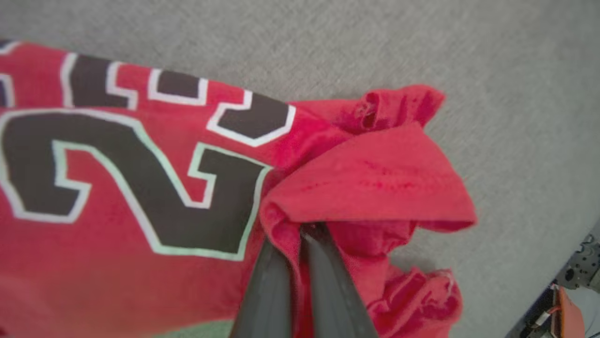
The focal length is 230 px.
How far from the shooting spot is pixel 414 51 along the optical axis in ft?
0.395

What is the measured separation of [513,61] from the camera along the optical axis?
0.129m

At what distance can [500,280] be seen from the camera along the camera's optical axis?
141 mm

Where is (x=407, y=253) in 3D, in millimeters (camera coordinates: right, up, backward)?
(61, -50, -128)

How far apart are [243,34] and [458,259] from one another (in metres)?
0.171

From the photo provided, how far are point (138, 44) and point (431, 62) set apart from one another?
0.150m

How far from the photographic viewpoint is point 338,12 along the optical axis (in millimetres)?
117

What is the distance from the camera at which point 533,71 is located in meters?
0.132

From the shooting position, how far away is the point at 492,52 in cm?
12.7

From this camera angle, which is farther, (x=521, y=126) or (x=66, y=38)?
(x=521, y=126)

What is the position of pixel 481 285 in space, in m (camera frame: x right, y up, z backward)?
(0.113, -0.075, -0.138)

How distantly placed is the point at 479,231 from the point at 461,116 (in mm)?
69

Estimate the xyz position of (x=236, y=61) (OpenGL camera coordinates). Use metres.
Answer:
(-0.030, 0.050, -0.112)

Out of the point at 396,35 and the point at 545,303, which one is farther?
the point at 545,303

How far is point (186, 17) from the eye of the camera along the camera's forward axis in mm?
112

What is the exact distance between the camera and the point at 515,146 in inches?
5.21

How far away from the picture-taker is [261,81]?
0.113 metres

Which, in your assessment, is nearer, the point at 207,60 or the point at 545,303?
the point at 207,60

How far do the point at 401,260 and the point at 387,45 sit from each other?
117mm

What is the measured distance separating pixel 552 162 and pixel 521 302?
0.096 m
